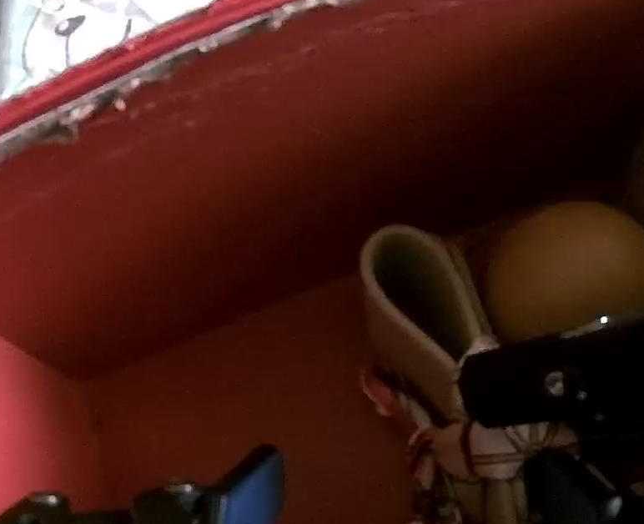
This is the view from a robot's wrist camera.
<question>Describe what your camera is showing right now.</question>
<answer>I'm looking into a dim red box holding a beige, open-topped object with patterned fabric tied around it and a rounded orange-brown object beside it, with dark gripper parts along the lower edge.</answer>
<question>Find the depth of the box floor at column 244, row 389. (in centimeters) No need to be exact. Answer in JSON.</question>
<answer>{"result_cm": 22}</answer>
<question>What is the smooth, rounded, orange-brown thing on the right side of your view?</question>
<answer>Possibly an egg or a ball</answer>
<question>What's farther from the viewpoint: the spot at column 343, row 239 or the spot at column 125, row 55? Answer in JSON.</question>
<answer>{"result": "spot at column 343, row 239"}</answer>
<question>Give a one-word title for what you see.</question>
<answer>Box</answer>
